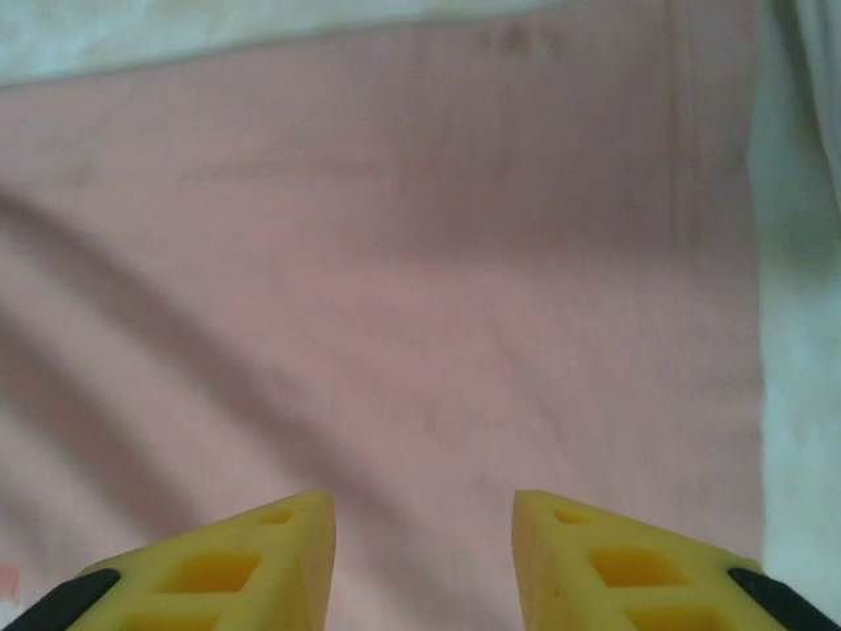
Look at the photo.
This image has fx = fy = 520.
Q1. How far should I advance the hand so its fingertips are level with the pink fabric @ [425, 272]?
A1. 11.1 cm

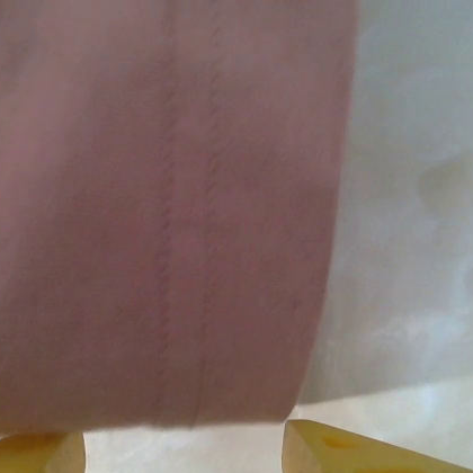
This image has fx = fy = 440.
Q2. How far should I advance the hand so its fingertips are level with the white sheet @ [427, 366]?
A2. 1.6 cm

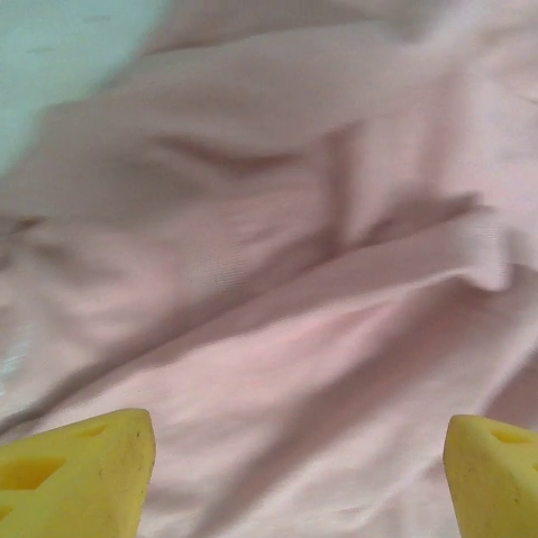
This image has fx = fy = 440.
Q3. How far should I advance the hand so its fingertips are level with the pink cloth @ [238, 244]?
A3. 8.3 cm

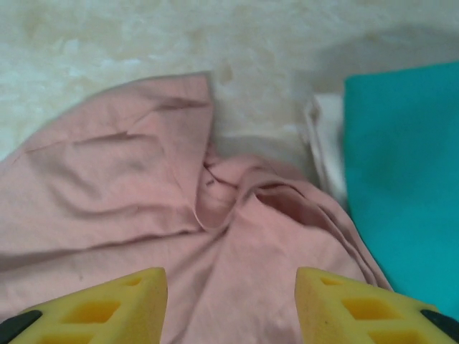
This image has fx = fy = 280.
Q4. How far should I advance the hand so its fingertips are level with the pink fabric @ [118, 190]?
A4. 13.1 cm

